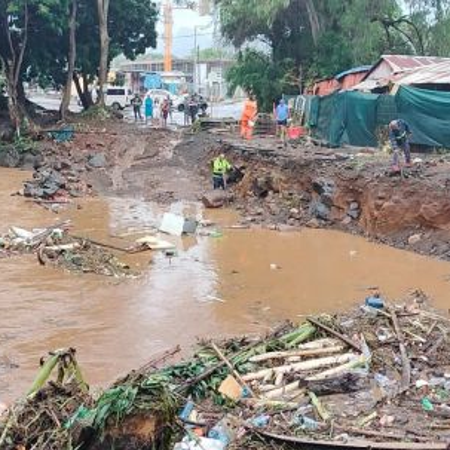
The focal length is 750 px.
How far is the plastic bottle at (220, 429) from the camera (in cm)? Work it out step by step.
Opposite edges: (227, 418), (216, 439)
Real size ≈ 20.2 cm
Size in the image = sqrt((227 - 216)^2 + (439 - 418)^2) = 24 px
Distance = focal length * real size / size in the image = 750 * 20.2 / 24 = 631.2 cm
